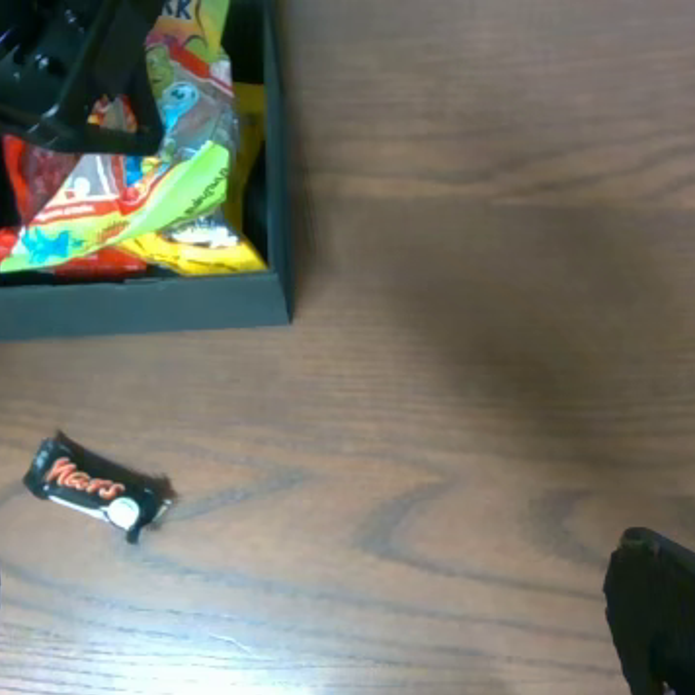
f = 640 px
Prompt: How far must the fingertips go to be at the Oreo packet at (75, 479)?
1. 47 cm
2. 29 cm
Response: 2

